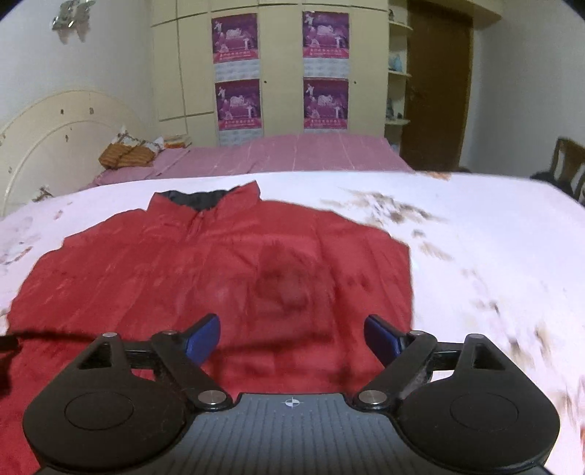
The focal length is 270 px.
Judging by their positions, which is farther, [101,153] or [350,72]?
[350,72]

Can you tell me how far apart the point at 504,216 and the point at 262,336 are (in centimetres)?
46.1

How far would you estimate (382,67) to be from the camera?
1.683 meters

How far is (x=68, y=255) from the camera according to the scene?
28.4 centimetres

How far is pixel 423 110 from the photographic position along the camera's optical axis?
2.204 meters

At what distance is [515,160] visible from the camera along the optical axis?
1.710 meters

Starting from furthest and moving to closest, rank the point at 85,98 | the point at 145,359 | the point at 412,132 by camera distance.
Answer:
the point at 412,132 → the point at 85,98 → the point at 145,359

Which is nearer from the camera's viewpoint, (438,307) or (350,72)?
(438,307)

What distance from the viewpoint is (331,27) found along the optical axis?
1.482 meters

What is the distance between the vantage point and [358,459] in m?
0.043

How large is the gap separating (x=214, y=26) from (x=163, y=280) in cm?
212.9

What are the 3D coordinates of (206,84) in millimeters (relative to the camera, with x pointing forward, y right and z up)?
(1739, -704, 1305)

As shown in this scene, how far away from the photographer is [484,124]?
2.029m

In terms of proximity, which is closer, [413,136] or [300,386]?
[300,386]

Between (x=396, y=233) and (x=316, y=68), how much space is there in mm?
1925

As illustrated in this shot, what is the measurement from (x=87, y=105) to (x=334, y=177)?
1.470 m

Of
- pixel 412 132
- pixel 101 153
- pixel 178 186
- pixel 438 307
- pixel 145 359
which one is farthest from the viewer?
pixel 412 132

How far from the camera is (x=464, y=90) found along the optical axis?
2018 mm

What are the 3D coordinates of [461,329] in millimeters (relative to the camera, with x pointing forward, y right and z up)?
(217, 153, -70)

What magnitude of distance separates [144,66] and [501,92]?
299.9 centimetres

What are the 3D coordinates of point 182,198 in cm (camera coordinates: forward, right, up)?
(40.0, -18.1, 8.7)

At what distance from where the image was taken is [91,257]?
0.908 feet

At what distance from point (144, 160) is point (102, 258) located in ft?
4.490
